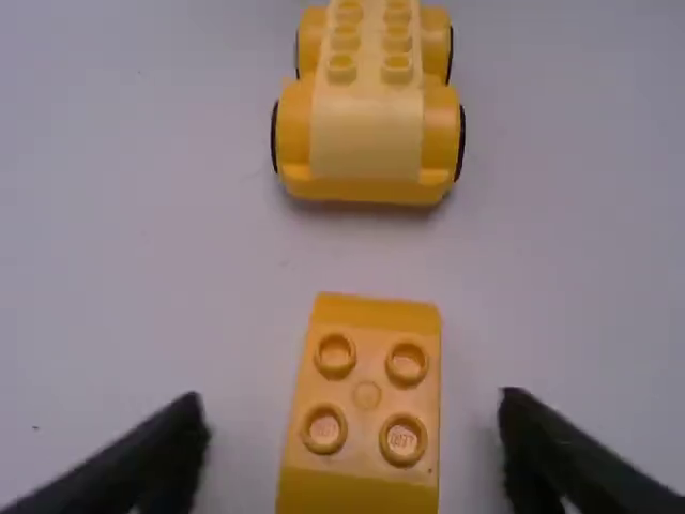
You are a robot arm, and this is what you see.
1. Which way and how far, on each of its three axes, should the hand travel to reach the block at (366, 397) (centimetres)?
Right by 0.3 cm, up by 0.9 cm and back by 0.4 cm.
